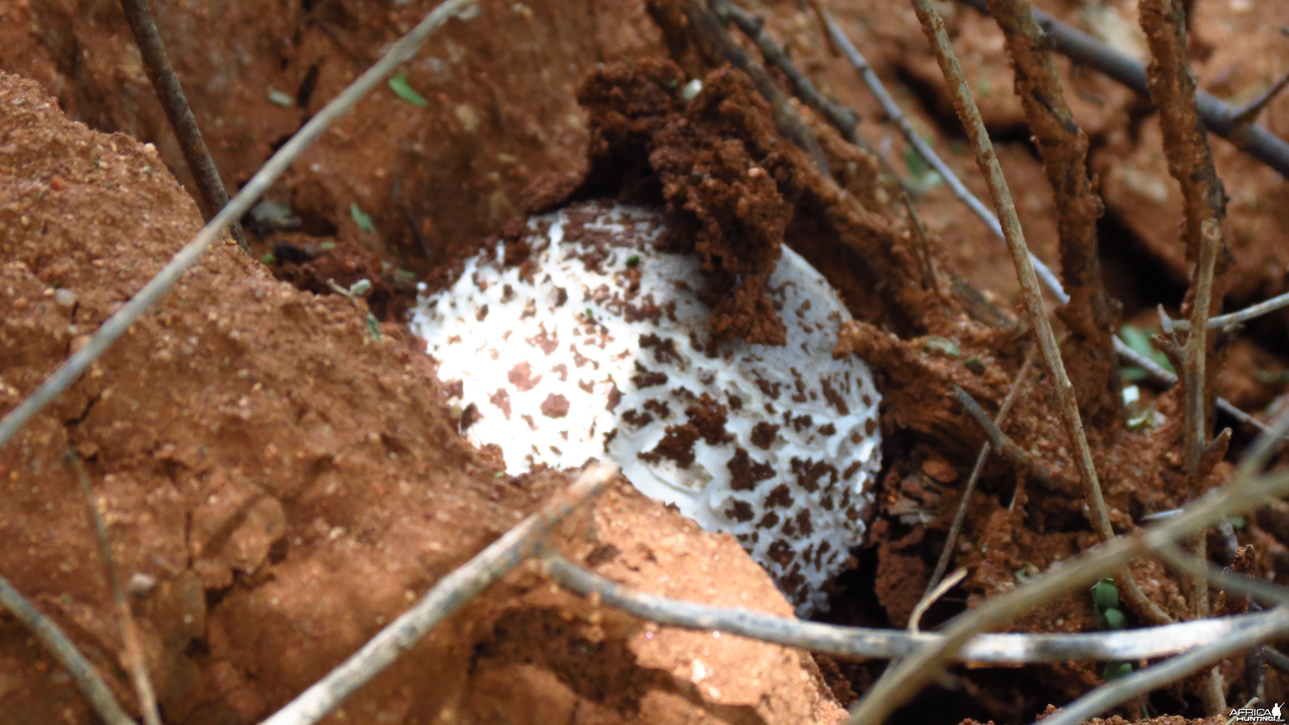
**Question:** What's the camera's distance to the bare branch @ (441, 603)? (Unit: centimeters) A rough figure will do.
**Answer:** 22

